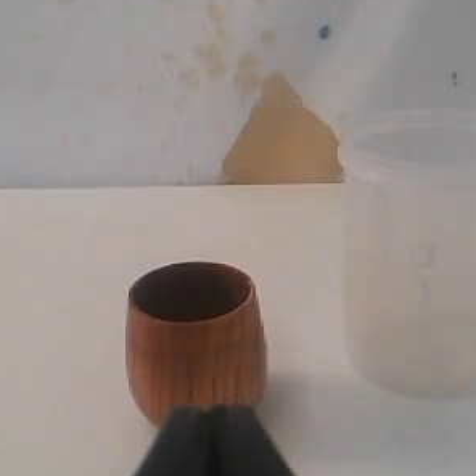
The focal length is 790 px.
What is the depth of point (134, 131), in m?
0.766
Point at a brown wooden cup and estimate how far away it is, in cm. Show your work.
Position in the image: (195, 341)
Opposite edges: (126, 351), (262, 327)
Apparent size = sqrt((262 - 126)^2 + (351 - 327)^2) = 138 px
Actual size: about 6.8 cm
Distance from the camera = focal length * actual size / apparent size = 790 * 6.8 / 138 = 38.9 cm
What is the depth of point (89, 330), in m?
0.526
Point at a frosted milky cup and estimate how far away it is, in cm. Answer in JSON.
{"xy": [433, 251], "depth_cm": 39.0}
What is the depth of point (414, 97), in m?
0.730
